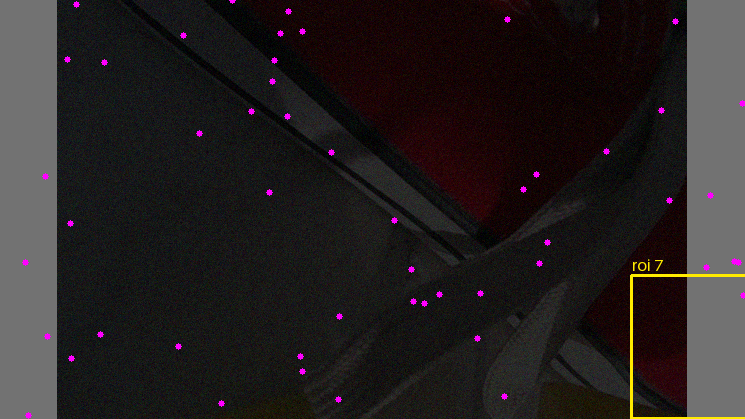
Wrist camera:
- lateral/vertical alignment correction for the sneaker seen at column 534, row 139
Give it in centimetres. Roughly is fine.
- I'd say 2 centimeters right and 5 centimeters up.
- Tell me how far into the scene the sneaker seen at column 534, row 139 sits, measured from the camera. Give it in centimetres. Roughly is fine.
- 8 centimeters, roughly.
